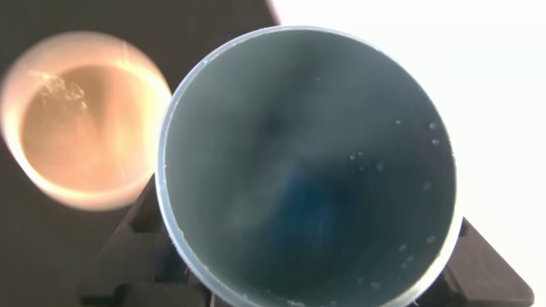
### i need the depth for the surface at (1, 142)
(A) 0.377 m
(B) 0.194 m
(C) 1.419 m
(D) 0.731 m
B

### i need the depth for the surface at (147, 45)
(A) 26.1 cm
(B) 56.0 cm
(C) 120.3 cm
A

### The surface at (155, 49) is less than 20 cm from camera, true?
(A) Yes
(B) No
B

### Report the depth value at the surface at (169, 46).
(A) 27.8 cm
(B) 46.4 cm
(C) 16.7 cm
A

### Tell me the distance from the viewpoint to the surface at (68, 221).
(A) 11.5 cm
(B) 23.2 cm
B

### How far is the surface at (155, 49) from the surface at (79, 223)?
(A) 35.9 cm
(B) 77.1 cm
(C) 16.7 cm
C

